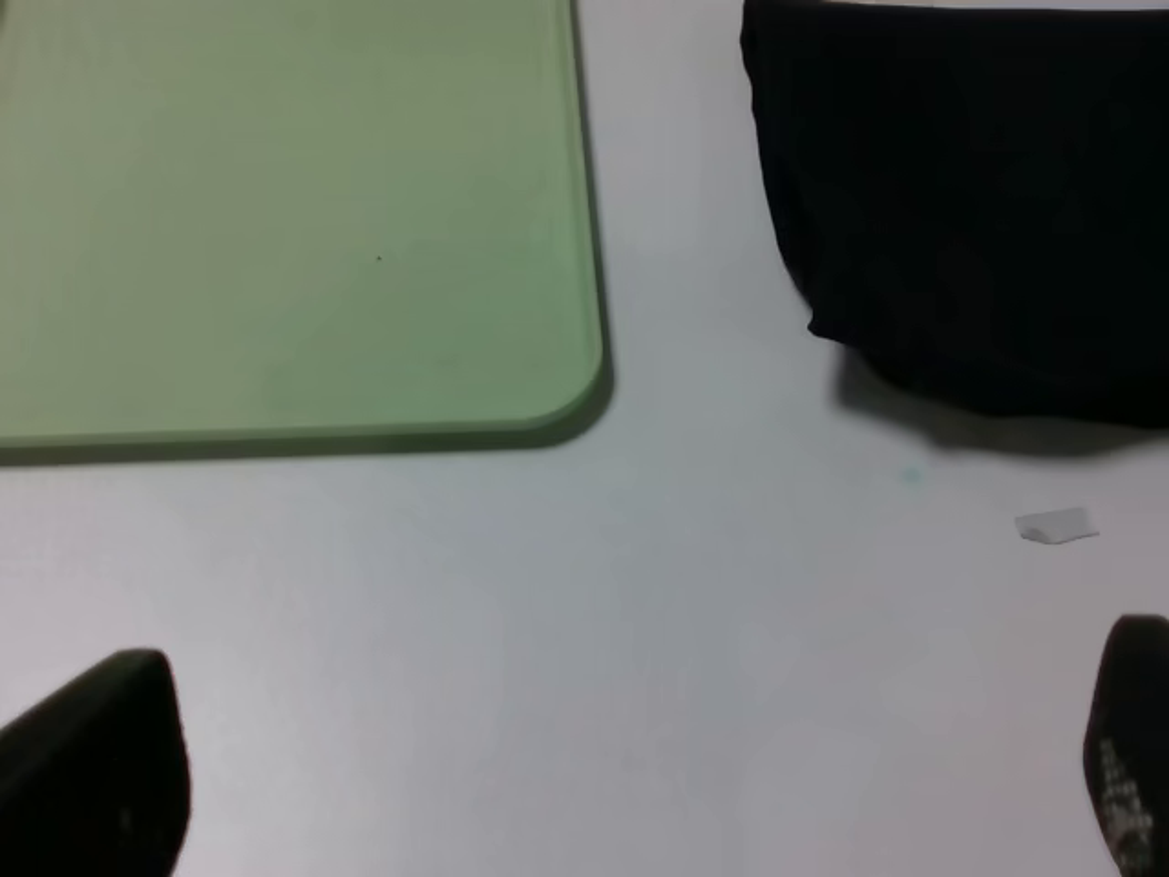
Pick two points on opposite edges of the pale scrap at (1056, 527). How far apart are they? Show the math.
Real size ≈ 2.7 cm
Edges: (1019, 533), (1089, 522)
Apparent size = √((1089 − 1019)² + (533 − 522)²) = 71 px
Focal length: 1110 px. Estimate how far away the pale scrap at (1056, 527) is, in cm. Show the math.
Depth = focal length × real size ÷ apparent size = 1110 × 2.7 ÷ 71 = 42.2 cm
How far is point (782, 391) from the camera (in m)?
0.432
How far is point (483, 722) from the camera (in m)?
0.360
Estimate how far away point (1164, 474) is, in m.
0.421
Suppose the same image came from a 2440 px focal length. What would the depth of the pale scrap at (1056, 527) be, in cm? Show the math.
Depth = focal length × real size ÷ apparent size = 2440 × 2.7 ÷ 71 = 92.8 cm
